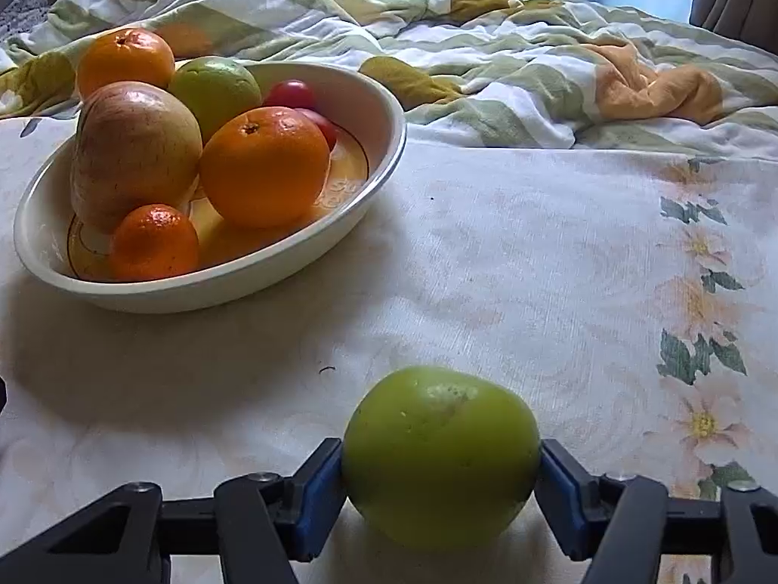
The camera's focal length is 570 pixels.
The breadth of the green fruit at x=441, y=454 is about 44 mm.
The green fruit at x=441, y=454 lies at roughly 114 mm from the camera.
